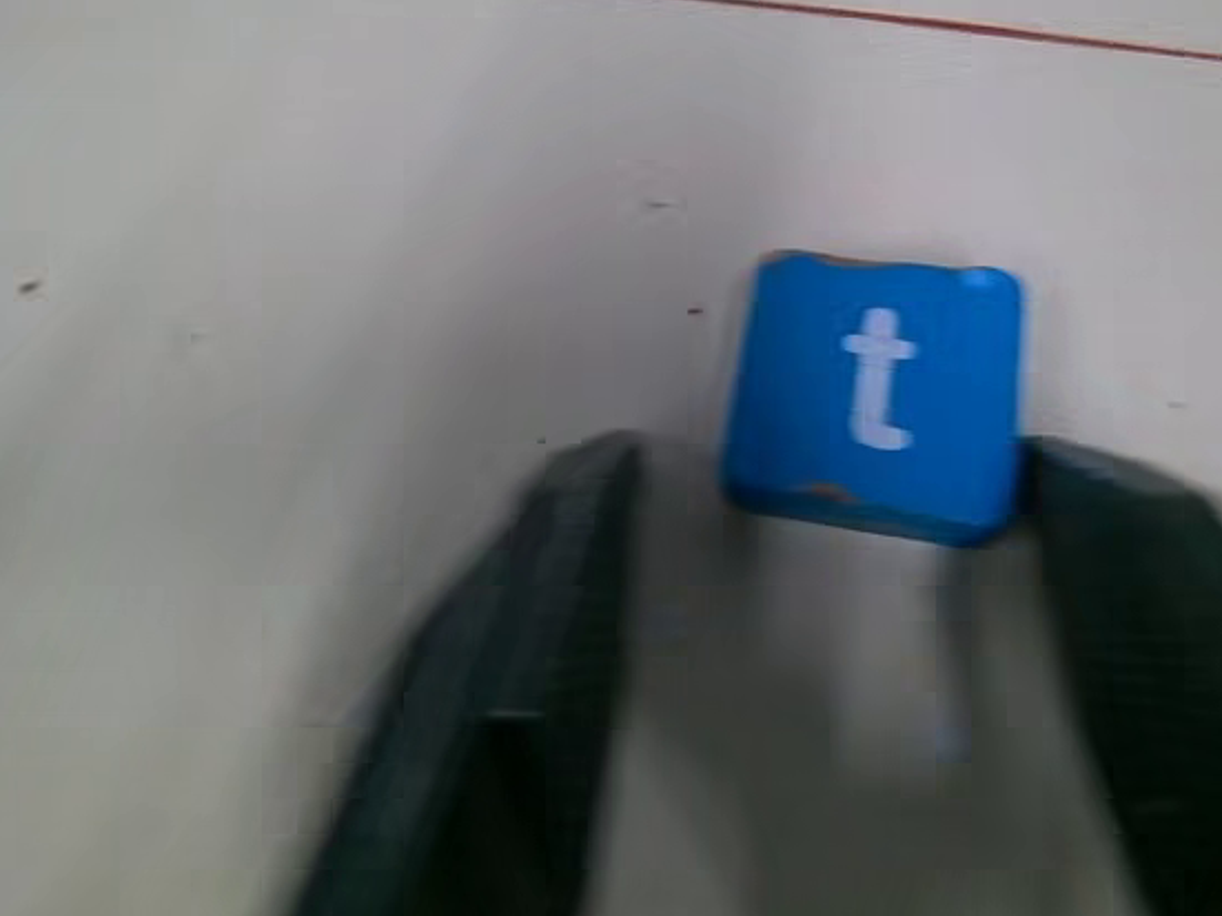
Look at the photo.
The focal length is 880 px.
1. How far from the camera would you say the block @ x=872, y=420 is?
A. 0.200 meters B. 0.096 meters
B
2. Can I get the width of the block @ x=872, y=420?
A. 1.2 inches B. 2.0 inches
A
